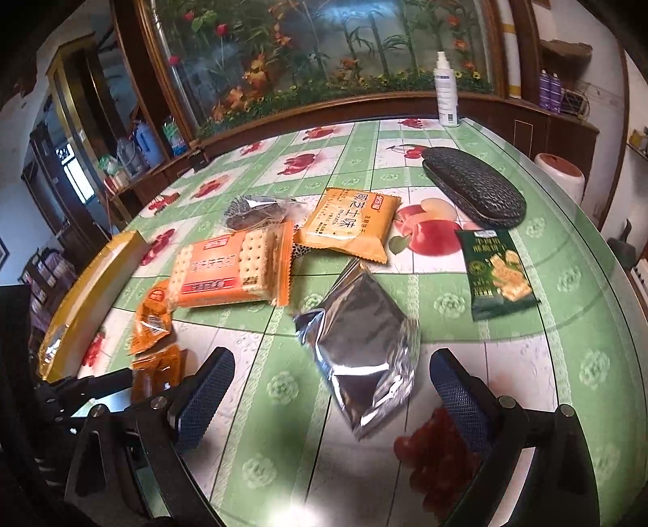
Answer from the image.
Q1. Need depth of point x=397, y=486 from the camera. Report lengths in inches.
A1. Approximately 3.6in

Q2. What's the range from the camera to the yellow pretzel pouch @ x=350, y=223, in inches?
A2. Approximately 8.1in

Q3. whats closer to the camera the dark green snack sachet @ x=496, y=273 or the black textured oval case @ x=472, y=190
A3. The dark green snack sachet

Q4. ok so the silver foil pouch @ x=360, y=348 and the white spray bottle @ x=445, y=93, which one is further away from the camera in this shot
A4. The white spray bottle

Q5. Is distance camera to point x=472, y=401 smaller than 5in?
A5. Yes

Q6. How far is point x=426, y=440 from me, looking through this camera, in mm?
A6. Approximately 106mm

